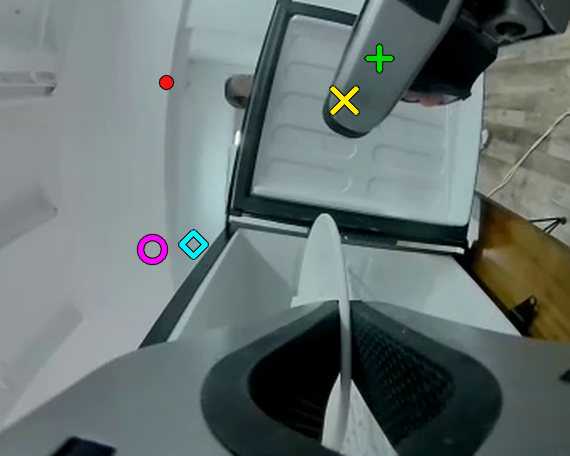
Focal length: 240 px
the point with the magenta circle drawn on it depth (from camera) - 271.5 centimeters.
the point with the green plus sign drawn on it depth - 7.3 centimeters.
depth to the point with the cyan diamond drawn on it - 345.5 centimeters.
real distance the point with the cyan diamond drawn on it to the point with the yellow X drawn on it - 362.1 centimeters.
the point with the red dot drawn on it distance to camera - 194.0 centimeters.
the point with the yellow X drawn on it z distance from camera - 9.0 centimeters.
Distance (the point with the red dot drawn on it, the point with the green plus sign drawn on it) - 250.9 centimeters.
